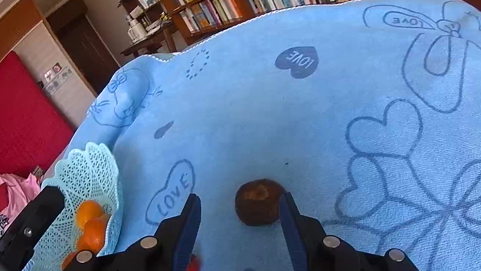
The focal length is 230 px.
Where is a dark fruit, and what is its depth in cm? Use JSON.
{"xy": [257, 198], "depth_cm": 16.2}
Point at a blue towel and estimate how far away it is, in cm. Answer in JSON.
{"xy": [391, 112], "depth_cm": 17.0}
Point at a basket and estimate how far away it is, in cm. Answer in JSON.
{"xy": [86, 174], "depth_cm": 28.4}
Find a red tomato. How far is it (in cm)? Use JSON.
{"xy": [196, 266], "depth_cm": 15.8}
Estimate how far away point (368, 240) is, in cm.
12.0
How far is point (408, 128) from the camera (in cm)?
15.3
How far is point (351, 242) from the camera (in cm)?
12.6
